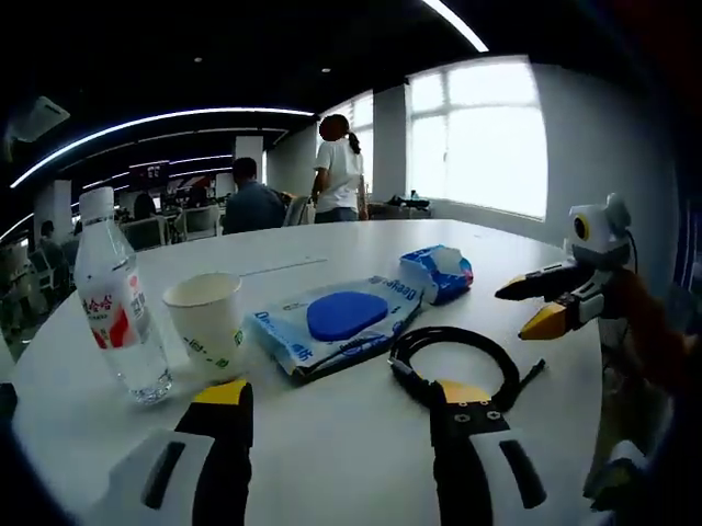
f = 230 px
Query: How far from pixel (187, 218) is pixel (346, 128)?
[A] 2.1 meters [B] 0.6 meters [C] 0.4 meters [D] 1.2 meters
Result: A
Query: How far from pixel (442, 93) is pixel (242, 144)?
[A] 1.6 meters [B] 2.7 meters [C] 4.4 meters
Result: C
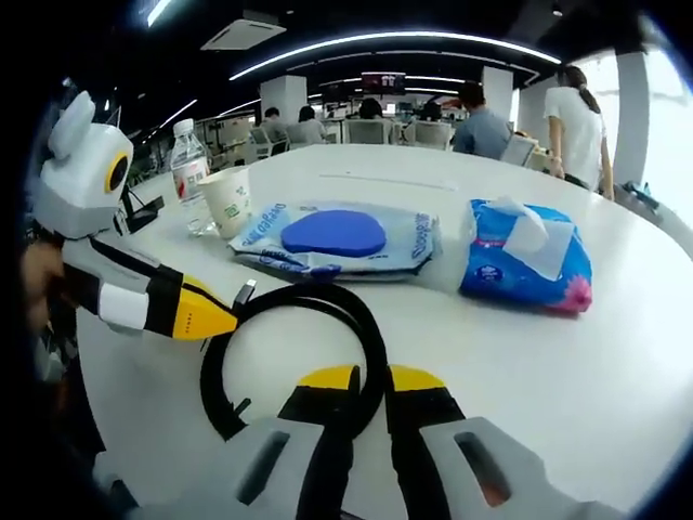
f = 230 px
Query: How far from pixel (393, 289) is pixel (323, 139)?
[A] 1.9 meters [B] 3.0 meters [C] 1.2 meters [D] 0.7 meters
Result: B
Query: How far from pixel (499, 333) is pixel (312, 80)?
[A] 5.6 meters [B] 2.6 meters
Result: A
